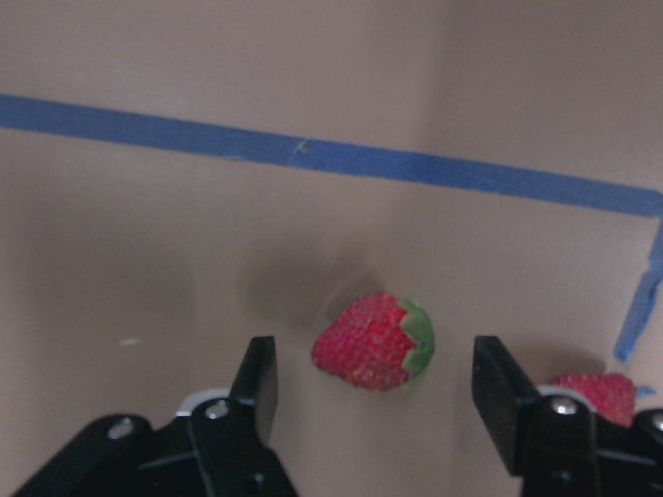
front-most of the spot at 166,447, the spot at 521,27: the spot at 166,447
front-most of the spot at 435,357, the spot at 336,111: the spot at 336,111
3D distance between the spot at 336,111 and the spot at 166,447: 0.106 m
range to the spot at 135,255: 0.161 m
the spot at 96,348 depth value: 0.169 m
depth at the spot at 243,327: 0.173 m
